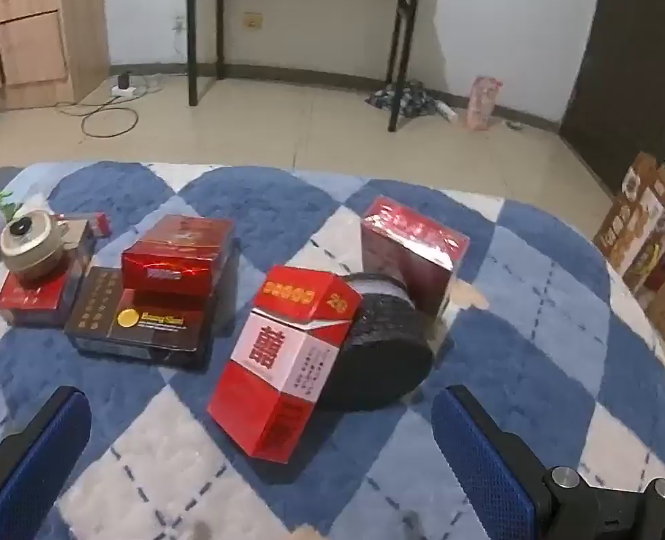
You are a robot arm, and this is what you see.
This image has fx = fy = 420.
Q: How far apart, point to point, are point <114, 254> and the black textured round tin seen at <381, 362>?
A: 243 millimetres.
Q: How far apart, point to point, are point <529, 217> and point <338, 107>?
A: 1522 millimetres.
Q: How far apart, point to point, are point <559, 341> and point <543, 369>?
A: 38 millimetres.
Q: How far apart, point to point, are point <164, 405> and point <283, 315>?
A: 106 millimetres.
